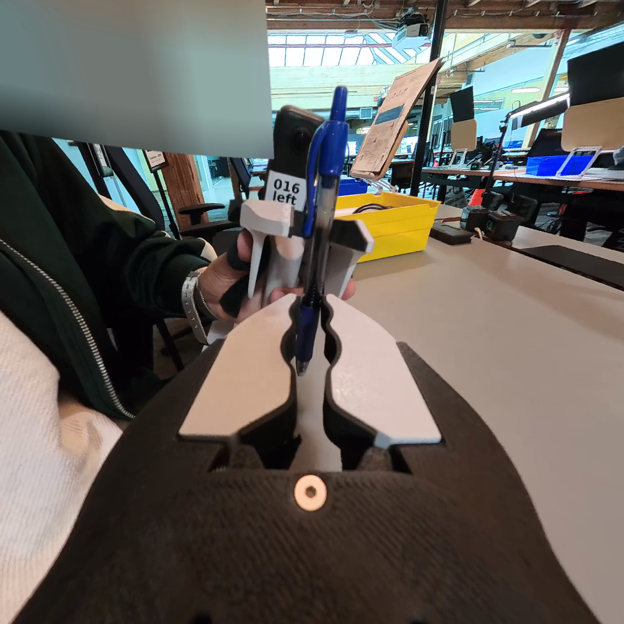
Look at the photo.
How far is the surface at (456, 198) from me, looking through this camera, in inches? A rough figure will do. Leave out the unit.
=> 128
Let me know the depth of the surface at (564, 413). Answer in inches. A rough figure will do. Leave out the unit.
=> 9
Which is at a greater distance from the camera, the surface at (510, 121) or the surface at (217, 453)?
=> surface at (510, 121)
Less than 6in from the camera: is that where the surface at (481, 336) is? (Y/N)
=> N
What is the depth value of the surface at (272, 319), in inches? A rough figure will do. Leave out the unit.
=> 4
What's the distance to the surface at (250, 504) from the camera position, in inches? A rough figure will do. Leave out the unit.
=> 2
